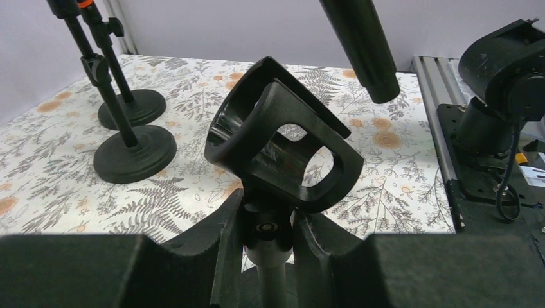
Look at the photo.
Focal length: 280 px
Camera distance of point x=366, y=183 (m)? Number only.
0.340

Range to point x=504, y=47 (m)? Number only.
0.285

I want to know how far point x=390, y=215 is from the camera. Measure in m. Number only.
0.302

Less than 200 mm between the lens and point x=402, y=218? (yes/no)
no

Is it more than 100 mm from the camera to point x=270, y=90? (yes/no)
no

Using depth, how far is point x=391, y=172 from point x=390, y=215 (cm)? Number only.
7.0

